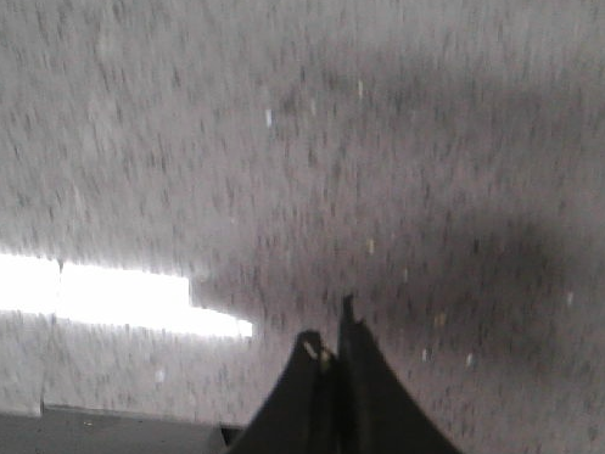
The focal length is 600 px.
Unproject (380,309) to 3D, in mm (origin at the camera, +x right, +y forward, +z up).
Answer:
(34, 261, -36)

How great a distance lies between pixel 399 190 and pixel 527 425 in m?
0.117

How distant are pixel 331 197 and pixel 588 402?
0.145 meters

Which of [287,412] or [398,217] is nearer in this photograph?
[287,412]

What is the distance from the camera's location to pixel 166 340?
0.258 metres

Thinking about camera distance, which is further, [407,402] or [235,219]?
[235,219]

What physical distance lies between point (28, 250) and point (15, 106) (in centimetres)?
6.0

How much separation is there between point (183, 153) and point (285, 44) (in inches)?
2.54

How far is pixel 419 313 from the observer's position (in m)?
0.261

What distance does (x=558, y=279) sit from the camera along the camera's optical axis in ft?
0.864

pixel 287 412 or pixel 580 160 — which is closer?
pixel 287 412

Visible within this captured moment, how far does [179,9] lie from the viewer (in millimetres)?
255

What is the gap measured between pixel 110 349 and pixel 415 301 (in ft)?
0.431

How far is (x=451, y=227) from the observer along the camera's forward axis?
0.858 feet

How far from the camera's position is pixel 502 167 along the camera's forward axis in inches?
10.32

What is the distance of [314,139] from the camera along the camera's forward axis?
0.850 ft

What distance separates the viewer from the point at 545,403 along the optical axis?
263 mm

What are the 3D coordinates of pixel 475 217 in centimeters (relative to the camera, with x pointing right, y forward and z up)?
(7.6, 26.2, 0.4)

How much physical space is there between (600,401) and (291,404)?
22.8cm

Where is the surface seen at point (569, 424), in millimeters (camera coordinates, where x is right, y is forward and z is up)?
(117, 263, -86)

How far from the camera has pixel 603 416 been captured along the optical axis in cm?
26.4
